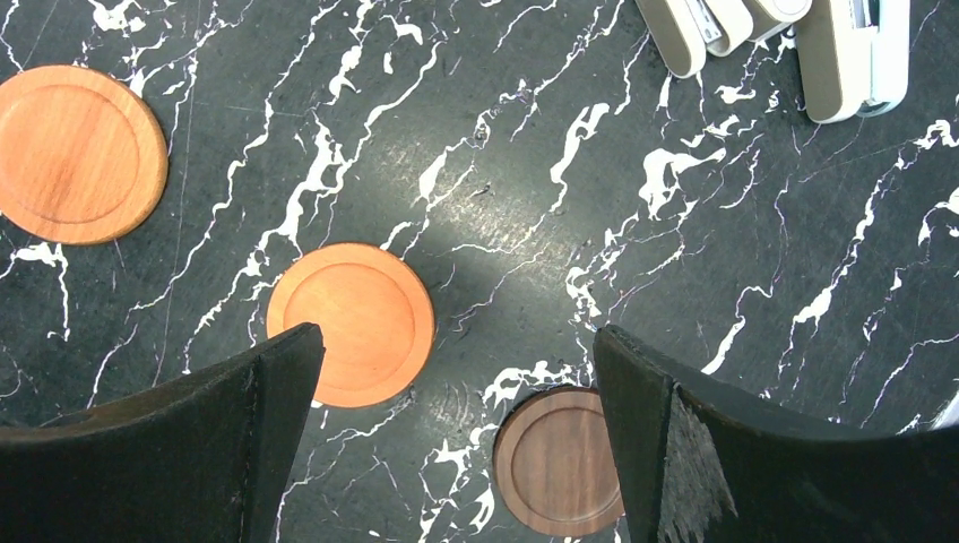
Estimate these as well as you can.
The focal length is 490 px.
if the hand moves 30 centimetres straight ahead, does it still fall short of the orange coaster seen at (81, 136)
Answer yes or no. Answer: no
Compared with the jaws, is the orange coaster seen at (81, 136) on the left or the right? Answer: left
